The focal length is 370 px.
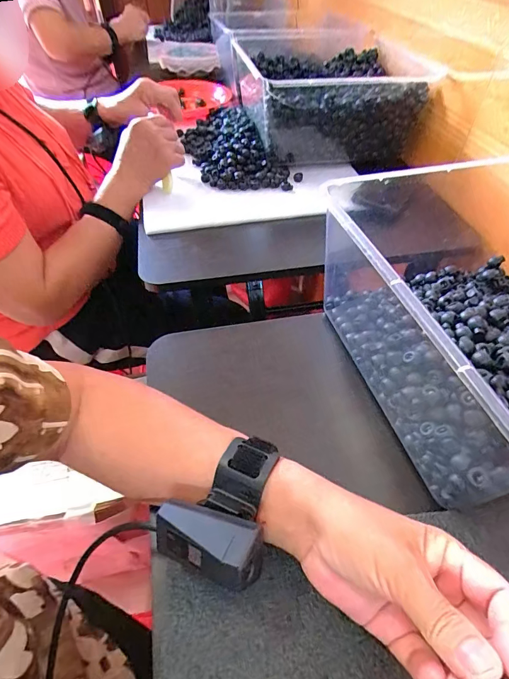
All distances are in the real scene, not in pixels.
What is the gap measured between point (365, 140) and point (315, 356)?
47.6 cm

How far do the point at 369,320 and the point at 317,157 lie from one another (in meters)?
0.40

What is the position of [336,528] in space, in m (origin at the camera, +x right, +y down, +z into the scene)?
(0.048, 0.110, 0.218)

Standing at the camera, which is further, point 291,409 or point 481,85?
point 481,85

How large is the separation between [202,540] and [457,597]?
0.15 m

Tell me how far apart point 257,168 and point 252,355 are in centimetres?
40.1

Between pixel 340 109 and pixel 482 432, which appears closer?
pixel 482 432

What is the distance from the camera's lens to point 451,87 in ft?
1.97

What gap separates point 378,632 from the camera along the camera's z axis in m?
0.22

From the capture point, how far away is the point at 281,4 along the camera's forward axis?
1.25 metres

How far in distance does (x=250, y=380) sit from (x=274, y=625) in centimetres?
20.1

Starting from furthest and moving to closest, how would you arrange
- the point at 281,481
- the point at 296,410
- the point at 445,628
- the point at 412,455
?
the point at 296,410 > the point at 412,455 > the point at 281,481 > the point at 445,628

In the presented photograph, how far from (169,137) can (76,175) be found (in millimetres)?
197

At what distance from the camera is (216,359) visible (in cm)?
39.6

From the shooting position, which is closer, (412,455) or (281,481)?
(281,481)

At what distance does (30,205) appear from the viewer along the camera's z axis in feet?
1.78

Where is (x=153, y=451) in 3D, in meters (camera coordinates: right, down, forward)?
(-0.073, 0.081, 0.270)

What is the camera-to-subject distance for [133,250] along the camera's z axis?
58.1 centimetres

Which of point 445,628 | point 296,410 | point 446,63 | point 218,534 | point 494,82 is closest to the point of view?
point 445,628

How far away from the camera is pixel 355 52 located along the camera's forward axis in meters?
0.81

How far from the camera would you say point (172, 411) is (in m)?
0.29

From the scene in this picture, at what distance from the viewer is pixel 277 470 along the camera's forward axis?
0.25 m

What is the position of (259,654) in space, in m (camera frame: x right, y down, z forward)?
(0.003, 0.198, 0.235)
